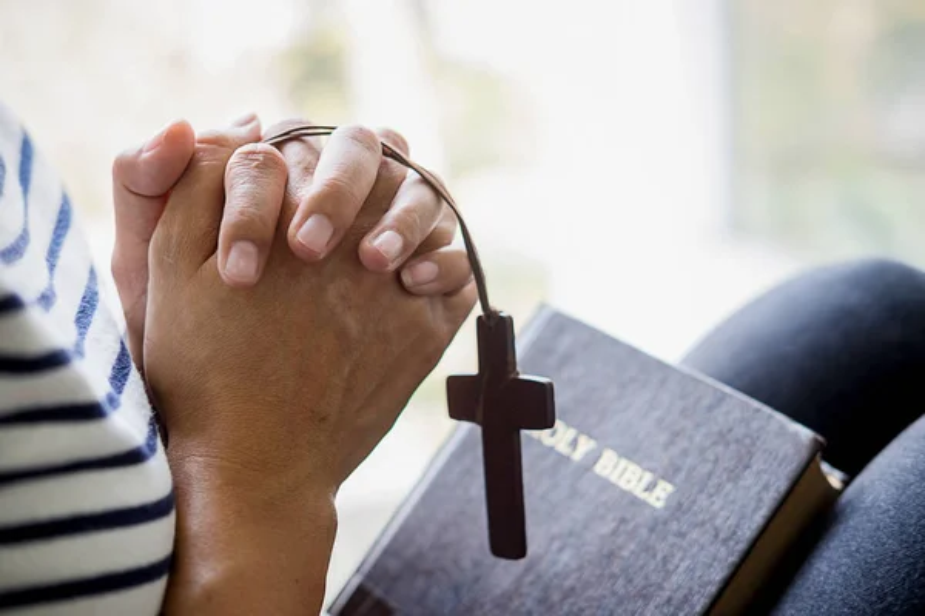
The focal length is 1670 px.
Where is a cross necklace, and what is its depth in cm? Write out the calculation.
Position in the image: (486, 387)
Opposite edges: (387, 143), (526, 553)
Apparent size = √((526 - 387)² + (553 - 143)²) = 433 px
Physical size ≈ 13.4 cm
Depth = focal length × physical size / apparent size = 1670 × 13.4 / 433 = 51.7 cm
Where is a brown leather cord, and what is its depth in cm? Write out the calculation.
Position in the image: (430, 184)
Opposite edges: (301, 125), (495, 310)
Apparent size = √((495 - 301)² + (310 - 125)²) = 268 px
Physical size ≈ 8.5 cm
Depth = focal length × physical size / apparent size = 1670 × 8.5 / 268 = 53.0 cm
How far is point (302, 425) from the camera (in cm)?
47.9
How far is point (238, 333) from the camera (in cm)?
48.1
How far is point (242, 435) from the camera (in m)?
0.47
